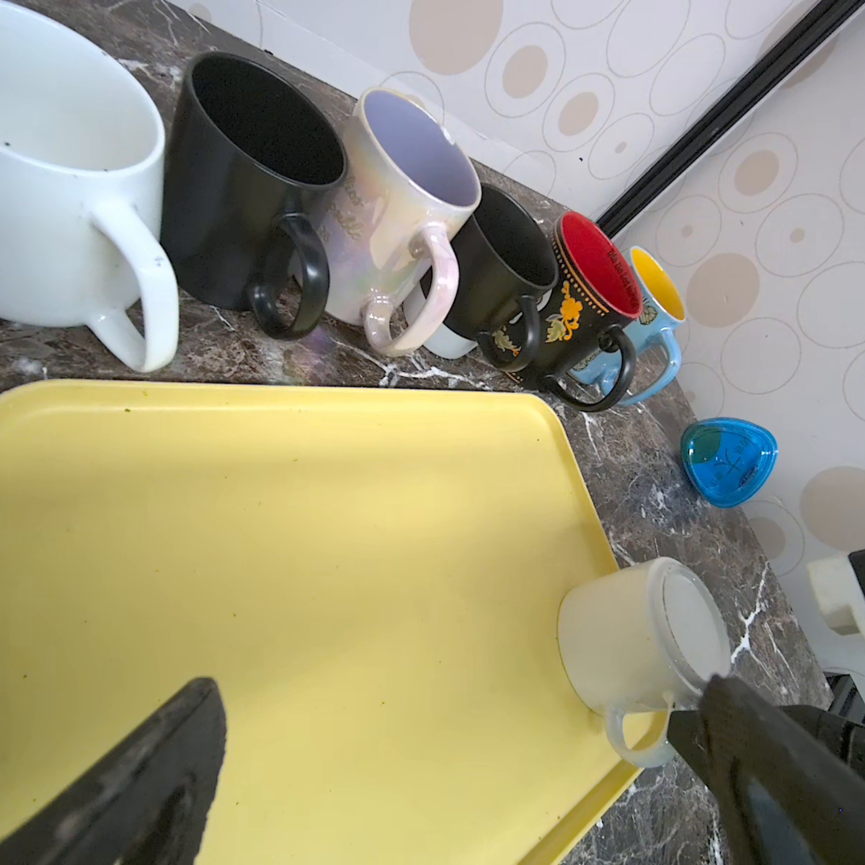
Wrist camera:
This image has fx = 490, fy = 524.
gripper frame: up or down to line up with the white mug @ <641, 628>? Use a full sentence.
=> In gripper coordinates, the vertical direction toward the white mug @ <641, 628> is down.
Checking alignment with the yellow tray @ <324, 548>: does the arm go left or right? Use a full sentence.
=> In the photo, the yellow tray @ <324, 548> is found to the left of the gripper.
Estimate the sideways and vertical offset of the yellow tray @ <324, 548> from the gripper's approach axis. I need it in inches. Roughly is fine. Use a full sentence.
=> To center the yellow tray @ <324, 548> on the tool axis, the gripper moves 3in left and 3in down.
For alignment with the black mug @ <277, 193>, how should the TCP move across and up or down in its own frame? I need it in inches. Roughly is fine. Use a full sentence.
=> In the gripper's frame, pointing the fingers straight at the black mug @ <277, 193> calls for a shift of 3in left and 3in up.
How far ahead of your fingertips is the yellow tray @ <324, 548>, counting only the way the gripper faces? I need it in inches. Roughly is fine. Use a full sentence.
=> The gripper's remaining advance to be level with the yellow tray @ <324, 548> is 6in.
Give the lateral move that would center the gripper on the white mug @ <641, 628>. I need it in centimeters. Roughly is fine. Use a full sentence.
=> The horizontal offset in the image from the tool tip to the white mug @ <641, 628> is 11cm right.
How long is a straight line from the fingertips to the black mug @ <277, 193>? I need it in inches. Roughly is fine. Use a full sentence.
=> The gap from the gripper tips to the black mug @ <277, 193> is around 9in.
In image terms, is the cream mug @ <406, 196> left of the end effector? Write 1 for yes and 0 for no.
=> 1
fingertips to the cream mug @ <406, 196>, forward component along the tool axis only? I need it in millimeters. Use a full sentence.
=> Along the gripper's pointing direction, the cream mug @ <406, 196> lies ahead of the fingertips by 232mm.
